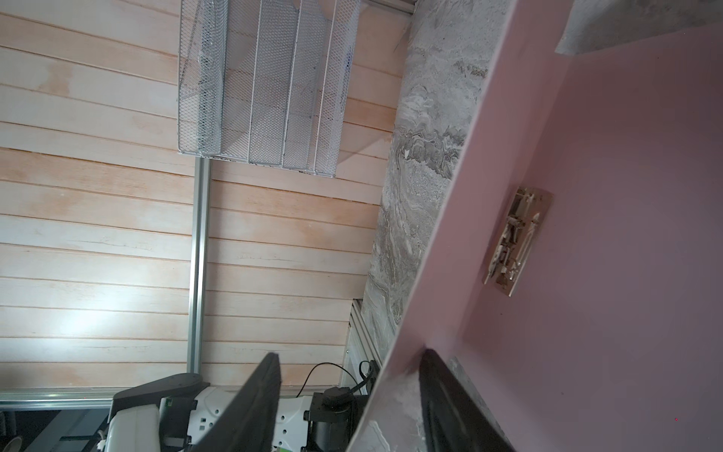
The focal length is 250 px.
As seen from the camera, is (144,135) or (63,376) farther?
(63,376)

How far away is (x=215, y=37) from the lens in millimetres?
508

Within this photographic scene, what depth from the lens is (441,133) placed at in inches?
15.64

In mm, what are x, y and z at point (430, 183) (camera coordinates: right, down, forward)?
(141, -59, 412)

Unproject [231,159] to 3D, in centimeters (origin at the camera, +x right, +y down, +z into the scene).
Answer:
(-26.0, -13.5, 58.4)

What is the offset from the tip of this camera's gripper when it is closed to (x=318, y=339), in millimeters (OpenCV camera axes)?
(-76, 287, 678)

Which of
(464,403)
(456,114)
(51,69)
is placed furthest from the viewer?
(51,69)

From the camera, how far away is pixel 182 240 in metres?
0.641

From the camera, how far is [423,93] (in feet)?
1.545

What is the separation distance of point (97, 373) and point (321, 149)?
81.5 centimetres

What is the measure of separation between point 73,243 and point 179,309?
0.907ft

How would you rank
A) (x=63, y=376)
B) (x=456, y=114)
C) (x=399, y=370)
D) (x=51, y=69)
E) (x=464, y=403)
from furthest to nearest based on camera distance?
1. (x=63, y=376)
2. (x=51, y=69)
3. (x=456, y=114)
4. (x=399, y=370)
5. (x=464, y=403)

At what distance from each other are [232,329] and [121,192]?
42.5cm

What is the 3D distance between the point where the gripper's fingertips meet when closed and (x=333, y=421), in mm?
384

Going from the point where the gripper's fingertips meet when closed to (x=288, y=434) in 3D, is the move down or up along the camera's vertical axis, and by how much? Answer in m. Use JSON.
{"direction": "down", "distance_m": 0.265}

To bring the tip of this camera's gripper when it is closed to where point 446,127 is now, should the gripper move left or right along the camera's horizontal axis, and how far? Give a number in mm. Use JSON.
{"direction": "right", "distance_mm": 157}

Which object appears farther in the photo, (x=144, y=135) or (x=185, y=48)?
(x=144, y=135)

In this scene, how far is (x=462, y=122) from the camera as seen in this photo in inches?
13.68

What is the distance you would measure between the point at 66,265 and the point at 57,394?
331 mm

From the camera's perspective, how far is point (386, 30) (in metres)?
0.613

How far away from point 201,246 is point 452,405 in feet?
2.204

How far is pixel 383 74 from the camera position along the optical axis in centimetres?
63.6

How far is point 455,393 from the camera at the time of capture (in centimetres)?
7.1

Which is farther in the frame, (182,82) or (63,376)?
(63,376)

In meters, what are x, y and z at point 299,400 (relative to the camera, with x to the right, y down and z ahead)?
(-0.075, 0.284, 0.427)

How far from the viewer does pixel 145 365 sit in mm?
693

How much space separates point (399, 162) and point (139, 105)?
0.590m
